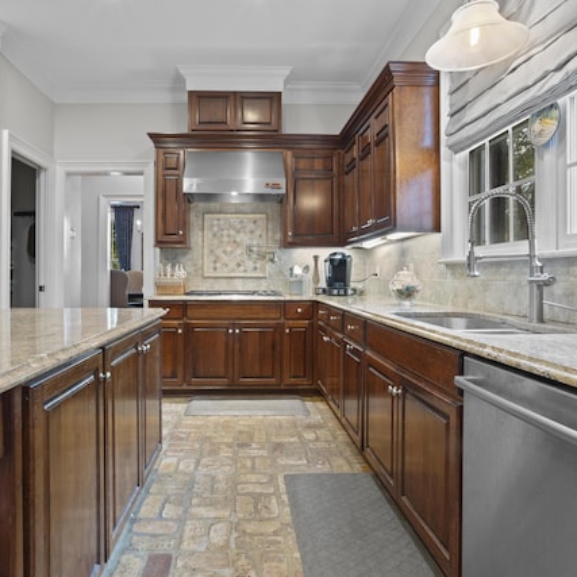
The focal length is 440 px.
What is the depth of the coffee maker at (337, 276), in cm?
396.5
